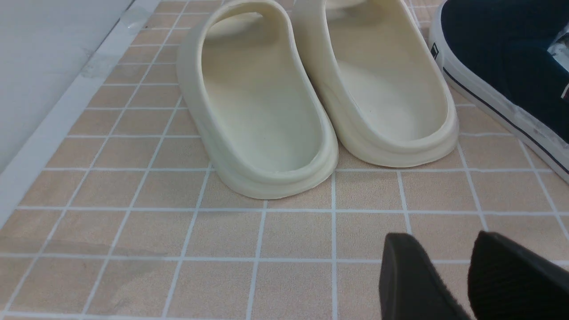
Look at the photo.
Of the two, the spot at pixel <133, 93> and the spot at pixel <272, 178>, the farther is the spot at pixel <133, 93>.
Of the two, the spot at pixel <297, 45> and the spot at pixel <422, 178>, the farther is the spot at pixel <297, 45>.
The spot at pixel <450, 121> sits 287 millimeters from the camera.
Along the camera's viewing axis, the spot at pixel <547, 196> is 270 millimeters out.
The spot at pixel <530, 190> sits 275 millimeters from the camera.
